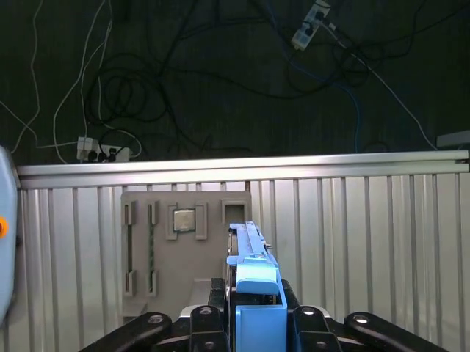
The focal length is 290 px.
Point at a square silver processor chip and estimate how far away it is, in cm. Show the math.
Pixel: (183, 216)
Edge pixels: (184, 209), (184, 231)
Span in the image = 231 - 209 = 22 px
Physical span: about 3.5 cm
Distance from the camera = focal length * physical span / span in the image = 290 * 3.5 / 22 = 46.1 cm
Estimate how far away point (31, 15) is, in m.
1.31
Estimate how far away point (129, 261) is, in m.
0.45
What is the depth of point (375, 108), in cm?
134.3
